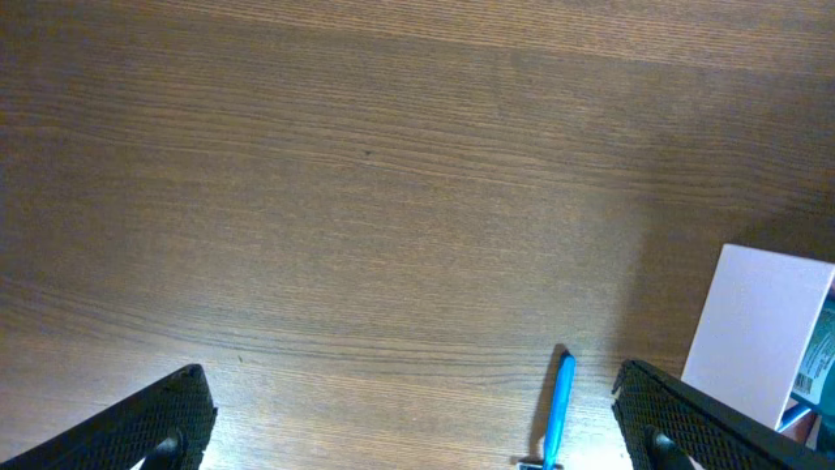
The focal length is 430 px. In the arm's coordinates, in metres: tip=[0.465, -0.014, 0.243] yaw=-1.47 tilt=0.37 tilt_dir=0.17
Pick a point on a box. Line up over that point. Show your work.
Box: at (770, 286)
Where the gripper would land: (425, 249)
Error right in the image ≈ 0.229 m
Error up in the image ≈ -0.014 m
Image right, in the arm's axes = (cos(yaw), sin(yaw)) = (cos(-1.47), sin(-1.47)) = (0.101, -0.995)
Image up, in the arm's axes = (-sin(yaw), cos(yaw)) = (0.995, 0.101)
Move = error right · image right + error up · image up = 0.229 · (0.101, -0.995) + (-0.014) · (0.995, 0.101) = (0.009, -0.229) m
New position = tip + move = (0.465, -0.014) + (0.009, -0.229) = (0.474, -0.243) m
Distance to move = √(0.009² + (-0.229)²) = 0.229 m
Lined up before the move (within 0.02 m)? 0.229 ≥ 0.02, so no
